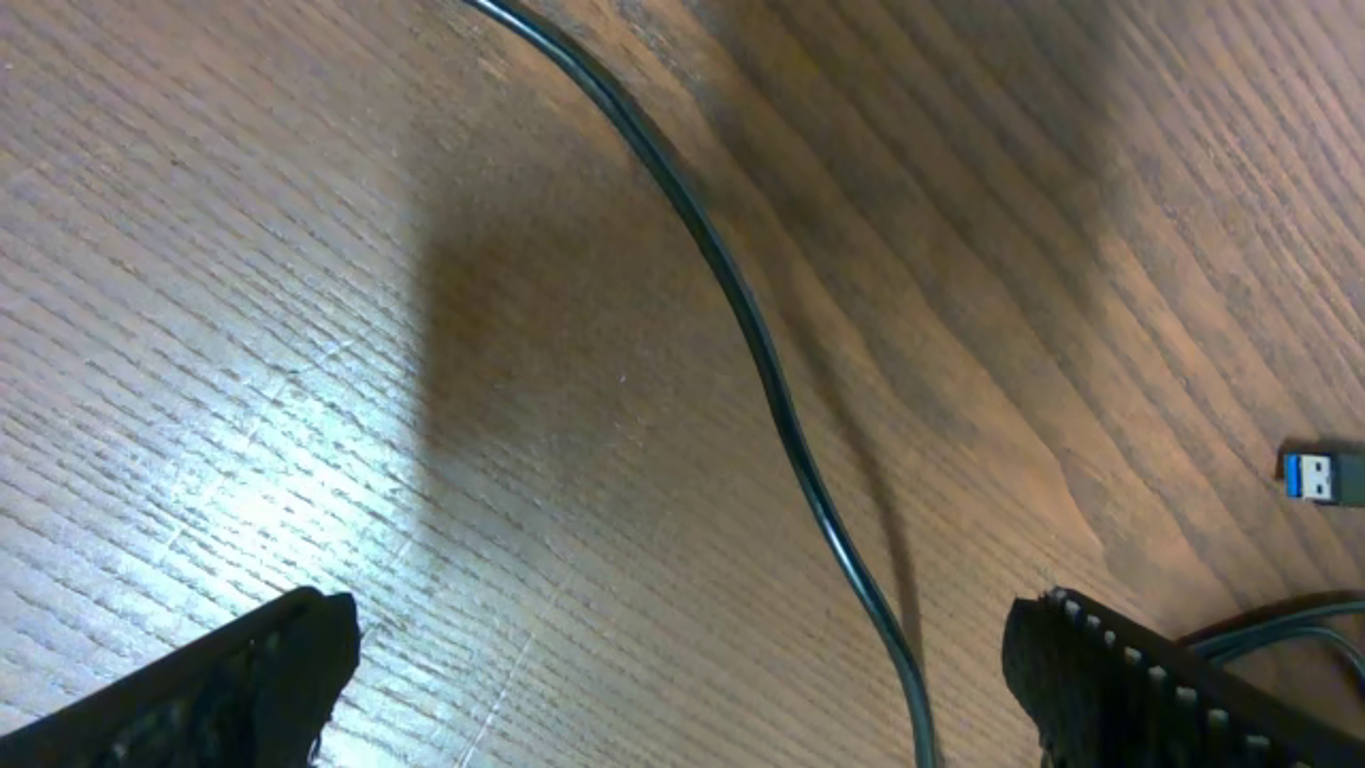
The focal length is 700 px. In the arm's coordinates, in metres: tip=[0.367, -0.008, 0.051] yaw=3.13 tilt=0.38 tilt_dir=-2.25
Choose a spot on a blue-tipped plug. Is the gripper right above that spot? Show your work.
Blue-tipped plug: at (1323, 474)
Going straight down, the gripper lands at: (618, 492)
Error right in the image ~ 0.197 m
Error up in the image ~ -0.006 m, after correcting for the viewing angle (in raw pixels, the point is above the landing spot)
Image right, in the arm's axes = (cos(yaw), sin(yaw)) = (cos(3.13), sin(3.13)) = (-1.000, 0.012)
Image up, in the arm's axes = (-sin(yaw), cos(yaw)) = (-0.012, -1.000)
Move = error right * image right + error up * image up = 0.197 * (-1.000, 0.012) + (-0.006) * (-0.012, -1.000) = (-0.197, 0.008) m
New position = tip + move = (0.367, -0.008) + (-0.197, 0.008) = (0.170, 0.000) m
Length of the move = sqrt((-0.197)**2 + 0.008**2) = 0.197 m
Lined up (within 0.02 m)? 0.197 >= 0.02, so no
